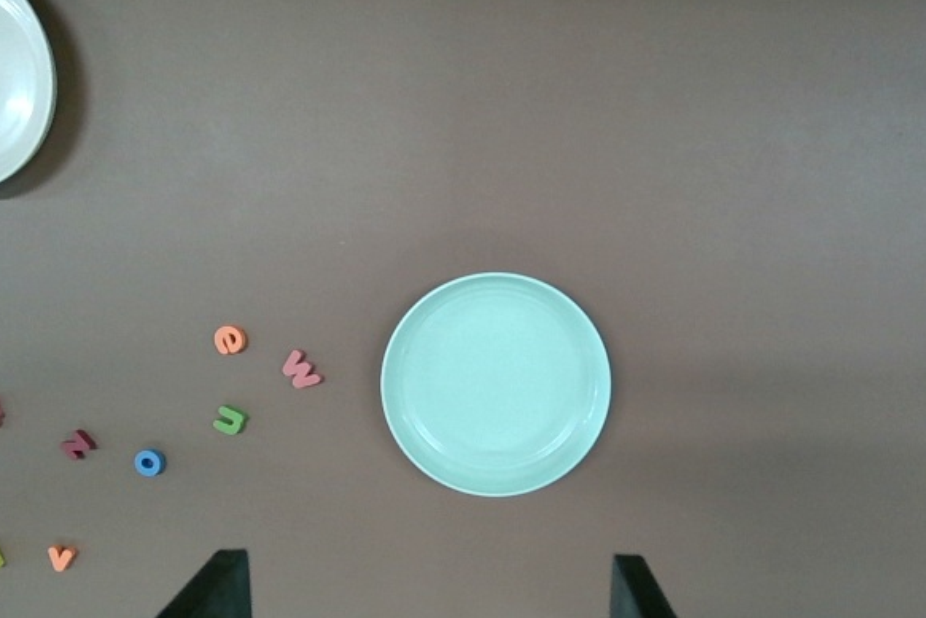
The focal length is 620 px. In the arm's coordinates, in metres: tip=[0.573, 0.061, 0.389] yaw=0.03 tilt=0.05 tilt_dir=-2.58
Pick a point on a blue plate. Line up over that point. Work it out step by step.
Blue plate: pixel (495, 373)
Spot straight below the gripper: (480, 348)
Error right in the image: about 0.013 m
Error up in the image: about -0.022 m
Image right, in the arm's axes = (cos(yaw), sin(yaw)) = (cos(0.03), sin(0.03)) = (1.000, 0.030)
Image up, in the arm's axes = (-sin(yaw), cos(yaw)) = (-0.030, 1.000)
Move = error right * image right + error up * image up = 0.013 * (1.000, 0.030) + (-0.022) * (-0.030, 1.000) = (0.014, -0.022) m
New position = tip + move = (0.573, 0.061) + (0.014, -0.022) = (0.587, 0.039) m
Distance to move = sqrt(0.014^2 + (-0.022)^2) = 0.026 m
Lined up before moving (within 0.02 m)? 0.026 >= 0.02, so no
